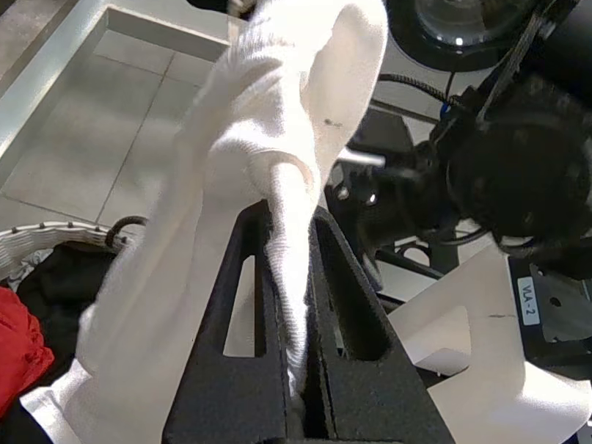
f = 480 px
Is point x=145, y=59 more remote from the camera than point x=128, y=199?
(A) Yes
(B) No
A
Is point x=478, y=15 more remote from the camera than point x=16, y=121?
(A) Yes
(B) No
A
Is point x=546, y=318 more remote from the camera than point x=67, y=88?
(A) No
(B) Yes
A
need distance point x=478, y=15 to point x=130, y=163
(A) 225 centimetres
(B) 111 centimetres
B
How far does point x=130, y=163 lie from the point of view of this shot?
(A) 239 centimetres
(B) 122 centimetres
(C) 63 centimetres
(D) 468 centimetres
B
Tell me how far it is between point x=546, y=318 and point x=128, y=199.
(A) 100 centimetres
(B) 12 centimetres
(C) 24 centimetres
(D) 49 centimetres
A
